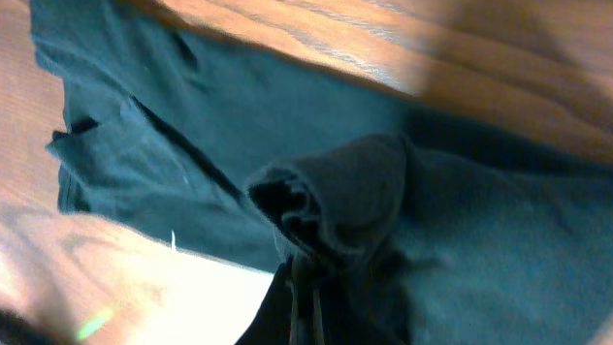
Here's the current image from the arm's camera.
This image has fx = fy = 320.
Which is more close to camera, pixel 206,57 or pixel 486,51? Between pixel 206,57 and pixel 486,51, the lens is nearest to pixel 486,51.
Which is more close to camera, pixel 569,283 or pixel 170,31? Between pixel 569,283 and pixel 170,31, the lens is nearest to pixel 569,283.
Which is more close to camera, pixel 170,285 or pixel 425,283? Between pixel 170,285 and pixel 425,283, the lens is nearest to pixel 425,283.
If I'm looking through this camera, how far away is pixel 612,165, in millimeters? Seen from the camera, pixel 612,165 lies at a depth of 141 mm.
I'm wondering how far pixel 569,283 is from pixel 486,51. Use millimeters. Measured in 3D, the distance from pixel 486,51 to pixel 569,283 is 115 mm.
